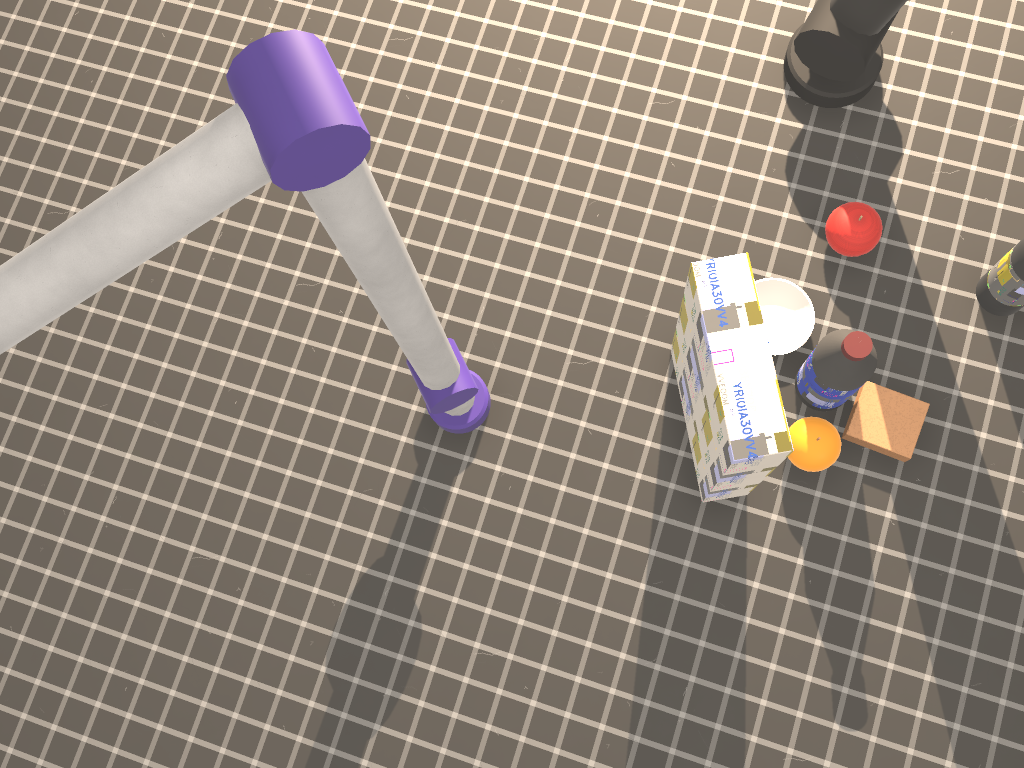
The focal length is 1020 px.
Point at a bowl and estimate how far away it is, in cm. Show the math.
Location: (785, 314)
Edges: (780, 278), (796, 348)
Size in the image = √((796 − 780)² + (348 − 278)²) = 72 px
Physical size ≈ 9.0 cm
Distance = focal length × physical size ÷ size in the image = 1020 × 9.0 ÷ 72 = 127.5 cm
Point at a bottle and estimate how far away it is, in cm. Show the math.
Location: (836, 369)
Edges: (815, 348), (856, 390)
Size in the image = √((856 − 815)² + (390 − 348)²) = 59 px
Physical size ≈ 6.4 cm
Distance = focal length × physical size ÷ size in the image = 1020 × 6.4 ÷ 59 = 110.6 cm
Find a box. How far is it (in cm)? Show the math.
Location: (885, 421)
Edges: (852, 409), (919, 433)
Size in the image = √((919 − 852)² + (433 − 409)²) = 71 px
Physical size ≈ 8.2 cm
Distance = focal length × physical size ÷ size in the image = 1020 × 8.2 ÷ 71 = 117.8 cm
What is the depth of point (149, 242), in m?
0.612
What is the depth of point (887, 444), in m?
1.218
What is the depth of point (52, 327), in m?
1.380
